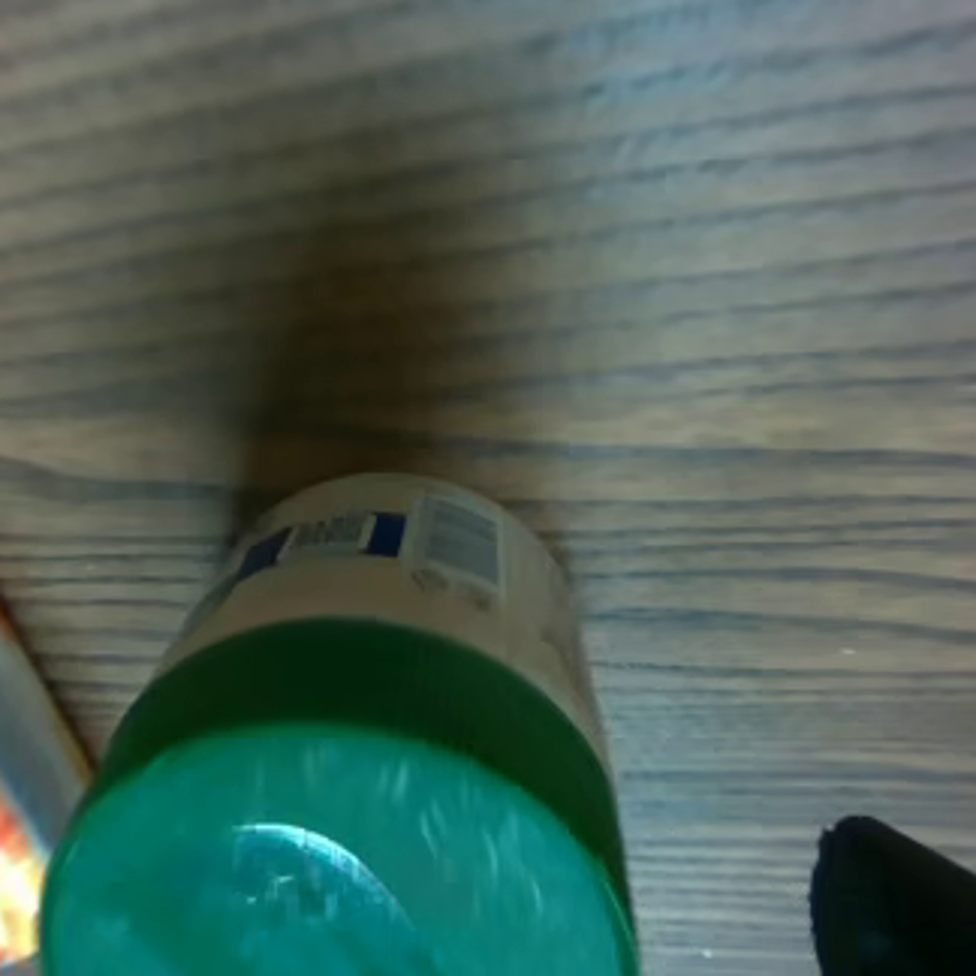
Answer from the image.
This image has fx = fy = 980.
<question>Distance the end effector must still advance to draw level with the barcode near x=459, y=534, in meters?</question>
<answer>approx. 0.058m</answer>
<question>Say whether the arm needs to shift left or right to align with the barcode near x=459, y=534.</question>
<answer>right</answer>
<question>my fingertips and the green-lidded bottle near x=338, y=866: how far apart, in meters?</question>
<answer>approx. 0.004m</answer>
